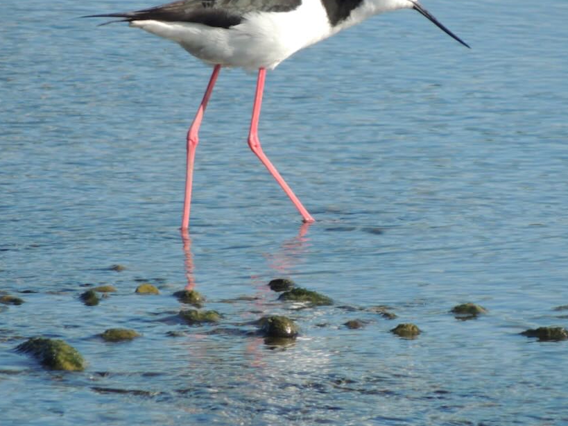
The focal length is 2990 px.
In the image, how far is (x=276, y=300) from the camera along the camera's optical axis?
14761mm

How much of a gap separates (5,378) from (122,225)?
189 inches

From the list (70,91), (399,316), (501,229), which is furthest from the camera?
(70,91)

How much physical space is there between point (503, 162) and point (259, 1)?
267 centimetres

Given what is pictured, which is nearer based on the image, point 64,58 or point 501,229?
point 501,229

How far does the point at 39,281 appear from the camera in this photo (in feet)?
49.8

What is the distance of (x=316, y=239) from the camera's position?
1702 cm

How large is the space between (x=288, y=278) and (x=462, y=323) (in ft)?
5.59

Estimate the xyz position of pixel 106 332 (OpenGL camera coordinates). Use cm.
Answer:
(-80, -54, -1352)

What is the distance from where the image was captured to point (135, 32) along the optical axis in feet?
91.4

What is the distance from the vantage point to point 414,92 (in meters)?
22.9

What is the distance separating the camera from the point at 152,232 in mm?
17160

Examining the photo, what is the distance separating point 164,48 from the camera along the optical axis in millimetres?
26432

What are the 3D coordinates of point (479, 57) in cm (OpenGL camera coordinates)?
(163, 130, -2489)

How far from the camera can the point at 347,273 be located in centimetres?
1574

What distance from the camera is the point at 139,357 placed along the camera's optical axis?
13062 mm

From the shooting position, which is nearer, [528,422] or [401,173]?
[528,422]

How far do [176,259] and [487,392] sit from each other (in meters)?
4.05

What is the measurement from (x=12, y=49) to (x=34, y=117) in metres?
3.95

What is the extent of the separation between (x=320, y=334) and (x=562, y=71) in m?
10.5

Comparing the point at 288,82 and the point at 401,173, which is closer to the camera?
the point at 401,173

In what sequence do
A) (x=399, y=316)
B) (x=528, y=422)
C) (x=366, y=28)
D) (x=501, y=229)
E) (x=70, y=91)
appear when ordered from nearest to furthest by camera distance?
(x=528, y=422), (x=399, y=316), (x=501, y=229), (x=70, y=91), (x=366, y=28)

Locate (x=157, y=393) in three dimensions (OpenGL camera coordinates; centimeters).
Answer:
(-52, -74, -1227)
